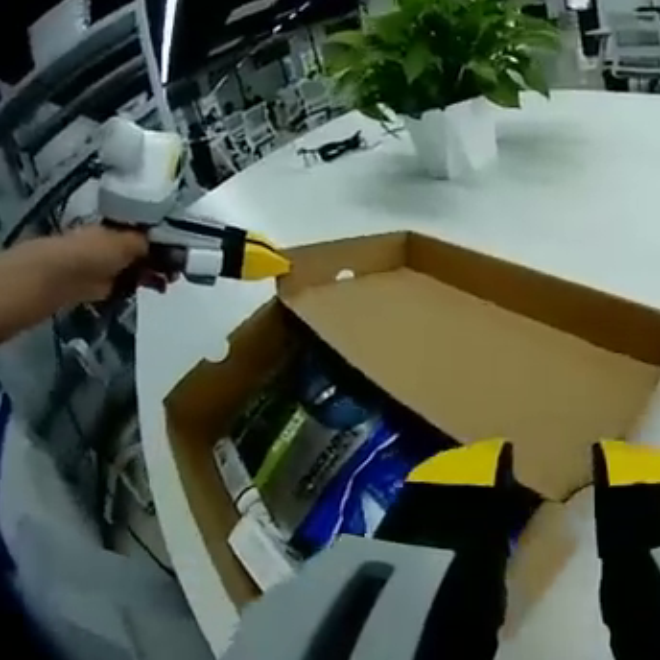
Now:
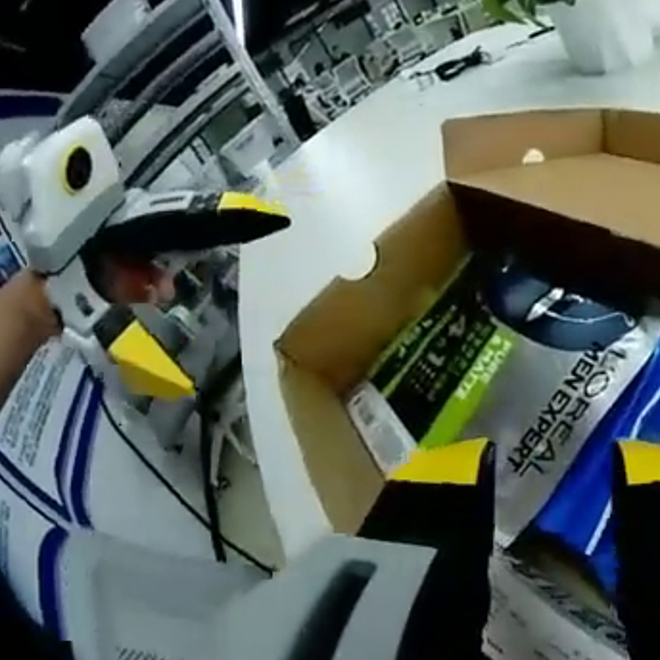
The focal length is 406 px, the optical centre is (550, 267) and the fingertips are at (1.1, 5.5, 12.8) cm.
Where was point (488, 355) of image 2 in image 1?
[291, 425]
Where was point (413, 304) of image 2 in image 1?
[254, 381]
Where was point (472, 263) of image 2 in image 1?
[294, 355]
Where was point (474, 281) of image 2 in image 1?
[291, 371]
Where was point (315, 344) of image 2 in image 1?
[189, 404]
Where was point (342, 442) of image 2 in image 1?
[208, 476]
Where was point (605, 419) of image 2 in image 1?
[338, 474]
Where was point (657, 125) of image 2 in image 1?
[443, 252]
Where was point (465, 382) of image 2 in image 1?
[278, 441]
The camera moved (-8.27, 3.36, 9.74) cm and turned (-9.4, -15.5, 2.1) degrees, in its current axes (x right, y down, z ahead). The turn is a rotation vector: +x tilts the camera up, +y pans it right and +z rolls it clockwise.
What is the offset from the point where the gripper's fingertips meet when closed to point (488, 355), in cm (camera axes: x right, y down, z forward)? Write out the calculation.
Match in image 1: (291, 425)
Lens distortion: too large to triangulate
Depth by eye ≈ 19.7 cm
Right of the camera ≈ -3.1 cm
Down from the camera ≈ 4.4 cm
From the fingertips = (right, down, depth) - fingertips = (-3.1, 4.4, 19.7) - (1.1, 5.5, 12.8) = (-4.2, -1.1, 6.9) cm
Between the fingers? no
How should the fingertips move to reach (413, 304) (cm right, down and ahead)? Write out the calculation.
Match in image 1: (254, 381)
Lens distortion: too large to triangulate
Depth by eye ≈ 25.2 cm
Right of the camera ≈ -8.9 cm
Down from the camera ≈ 2.4 cm
From the fingertips = (right, down, depth) - fingertips = (-8.9, 2.4, 25.2) - (1.1, 5.5, 12.8) = (-10.0, -3.1, 12.4) cm
Between the fingers? no
